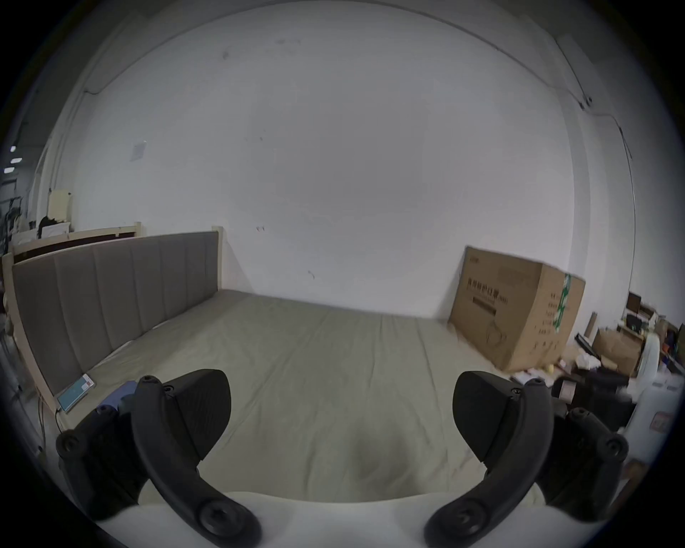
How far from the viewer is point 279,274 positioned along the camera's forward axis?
114.9cm

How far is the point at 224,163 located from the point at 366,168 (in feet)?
2.83

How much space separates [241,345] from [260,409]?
29.3 centimetres

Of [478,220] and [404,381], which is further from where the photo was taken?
[478,220]

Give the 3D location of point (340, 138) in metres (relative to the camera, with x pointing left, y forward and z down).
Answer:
(0.015, 0.983, -0.768)

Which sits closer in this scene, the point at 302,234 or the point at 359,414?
the point at 359,414

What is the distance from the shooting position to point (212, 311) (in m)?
0.82

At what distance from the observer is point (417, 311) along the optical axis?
1209mm

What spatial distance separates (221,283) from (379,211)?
1.05 meters

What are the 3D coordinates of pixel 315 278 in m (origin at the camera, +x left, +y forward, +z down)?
(0.158, 1.156, 0.023)

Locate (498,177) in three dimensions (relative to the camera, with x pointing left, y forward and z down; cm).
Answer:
(-106.3, 101.6, -66.7)

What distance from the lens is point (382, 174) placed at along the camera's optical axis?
1.03 meters

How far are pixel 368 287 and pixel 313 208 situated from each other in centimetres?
54.5

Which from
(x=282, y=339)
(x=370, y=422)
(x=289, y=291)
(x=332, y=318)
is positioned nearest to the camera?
(x=370, y=422)

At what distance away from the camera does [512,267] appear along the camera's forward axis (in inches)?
28.23

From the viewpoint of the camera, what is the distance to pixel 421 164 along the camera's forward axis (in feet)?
3.34

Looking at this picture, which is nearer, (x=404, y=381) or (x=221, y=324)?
(x=404, y=381)

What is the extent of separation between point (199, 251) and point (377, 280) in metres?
0.99

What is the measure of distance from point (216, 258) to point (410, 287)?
1.17 meters

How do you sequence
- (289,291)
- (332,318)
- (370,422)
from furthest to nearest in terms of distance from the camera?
(289,291) → (332,318) → (370,422)

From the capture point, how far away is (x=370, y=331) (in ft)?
3.03

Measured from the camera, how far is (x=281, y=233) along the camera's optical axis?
110.0 cm

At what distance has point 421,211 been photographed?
1081 millimetres
